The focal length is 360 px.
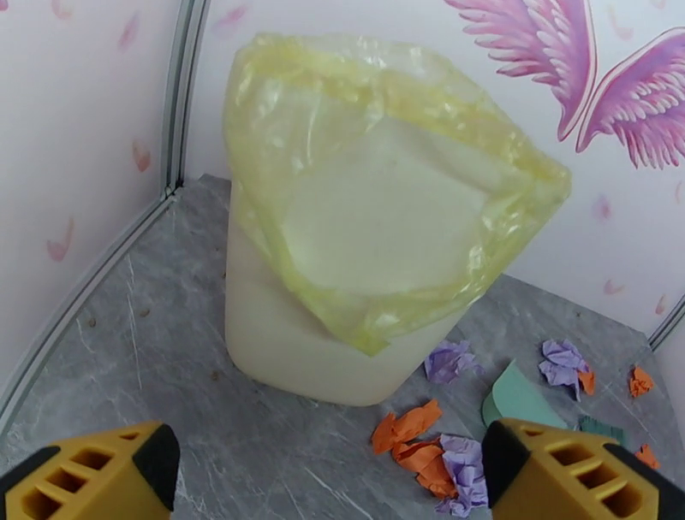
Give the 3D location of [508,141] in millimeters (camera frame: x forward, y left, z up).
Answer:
(145, -81, 58)

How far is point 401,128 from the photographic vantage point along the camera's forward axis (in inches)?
5.56

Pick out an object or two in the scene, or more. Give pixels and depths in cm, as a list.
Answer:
- lined bin (343,257): 19.5 cm

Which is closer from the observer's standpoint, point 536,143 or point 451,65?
point 451,65

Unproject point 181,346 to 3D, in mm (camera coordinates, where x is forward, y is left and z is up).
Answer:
(327, 151, -79)

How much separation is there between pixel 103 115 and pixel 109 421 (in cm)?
34.5

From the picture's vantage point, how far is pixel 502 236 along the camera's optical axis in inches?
6.89

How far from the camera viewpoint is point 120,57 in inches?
12.52

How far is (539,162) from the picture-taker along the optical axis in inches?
6.02

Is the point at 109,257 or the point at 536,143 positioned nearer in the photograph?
the point at 109,257

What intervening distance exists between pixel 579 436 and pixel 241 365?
288mm

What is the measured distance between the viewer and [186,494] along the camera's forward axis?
8.77 inches

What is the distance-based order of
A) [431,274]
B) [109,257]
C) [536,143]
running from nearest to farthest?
[431,274], [109,257], [536,143]

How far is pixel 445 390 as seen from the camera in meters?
0.379

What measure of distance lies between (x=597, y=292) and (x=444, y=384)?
1.590ft

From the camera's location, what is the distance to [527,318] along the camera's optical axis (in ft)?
1.733

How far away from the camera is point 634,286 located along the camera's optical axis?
1.874ft

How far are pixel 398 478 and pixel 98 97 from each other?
520mm
